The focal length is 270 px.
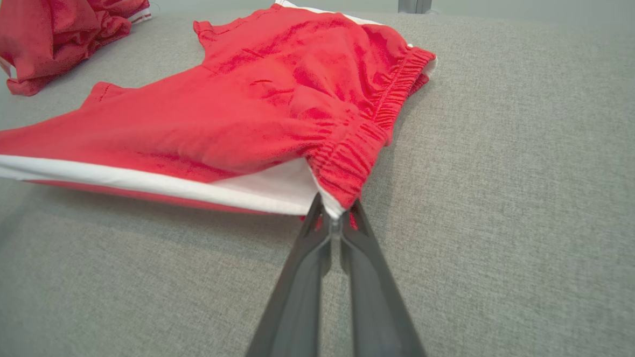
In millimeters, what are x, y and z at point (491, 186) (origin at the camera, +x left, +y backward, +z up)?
(-100, -148, -5)

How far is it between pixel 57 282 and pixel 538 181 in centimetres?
30.5

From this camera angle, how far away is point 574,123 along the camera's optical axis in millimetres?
163

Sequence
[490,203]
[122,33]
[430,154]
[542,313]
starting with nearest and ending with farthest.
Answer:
[542,313]
[490,203]
[430,154]
[122,33]

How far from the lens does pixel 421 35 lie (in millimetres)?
248

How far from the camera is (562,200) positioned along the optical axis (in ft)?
0.451

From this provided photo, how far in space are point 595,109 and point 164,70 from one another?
14.90 inches

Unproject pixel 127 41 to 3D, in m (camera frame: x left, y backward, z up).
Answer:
(0.256, -0.354, 0.185)

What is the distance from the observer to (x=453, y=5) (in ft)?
1.608

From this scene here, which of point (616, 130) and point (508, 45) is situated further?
point (508, 45)

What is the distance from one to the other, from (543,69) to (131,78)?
1.280ft

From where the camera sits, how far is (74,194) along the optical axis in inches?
8.20

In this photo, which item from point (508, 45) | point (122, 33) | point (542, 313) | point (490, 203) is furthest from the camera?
point (122, 33)

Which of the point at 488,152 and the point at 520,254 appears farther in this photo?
the point at 488,152

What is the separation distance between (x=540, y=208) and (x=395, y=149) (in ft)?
0.279

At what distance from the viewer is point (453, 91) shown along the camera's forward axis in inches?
7.65

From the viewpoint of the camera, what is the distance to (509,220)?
0.447 feet

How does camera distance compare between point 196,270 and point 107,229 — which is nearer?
point 196,270

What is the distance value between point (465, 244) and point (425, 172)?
47mm

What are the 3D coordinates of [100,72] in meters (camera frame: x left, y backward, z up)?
(0.258, -0.312, 0.126)

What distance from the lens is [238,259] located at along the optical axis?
155 millimetres

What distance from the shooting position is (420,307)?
0.124 m

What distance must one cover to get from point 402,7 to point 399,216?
1.775 ft
